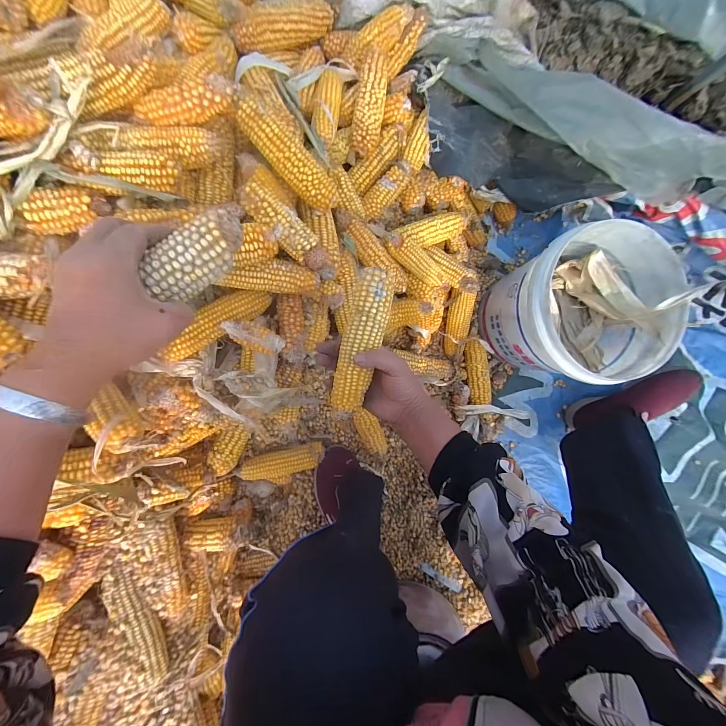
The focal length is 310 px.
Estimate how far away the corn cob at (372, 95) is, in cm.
53.4
